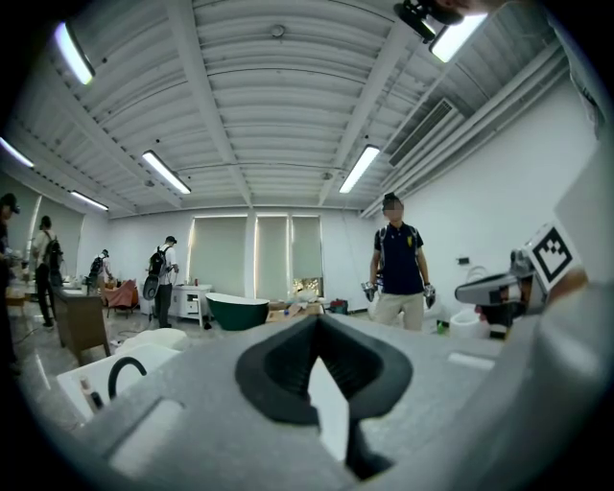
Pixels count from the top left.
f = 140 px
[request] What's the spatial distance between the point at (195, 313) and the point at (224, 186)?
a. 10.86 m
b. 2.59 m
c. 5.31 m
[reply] b
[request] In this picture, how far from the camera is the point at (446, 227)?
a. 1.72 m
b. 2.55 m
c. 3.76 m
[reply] a
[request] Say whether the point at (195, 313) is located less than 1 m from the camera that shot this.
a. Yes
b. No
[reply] b
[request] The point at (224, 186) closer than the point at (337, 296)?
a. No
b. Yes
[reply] b
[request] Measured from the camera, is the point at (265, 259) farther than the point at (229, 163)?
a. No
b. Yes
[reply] b
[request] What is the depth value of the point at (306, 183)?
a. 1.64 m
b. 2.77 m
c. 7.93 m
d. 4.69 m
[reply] b
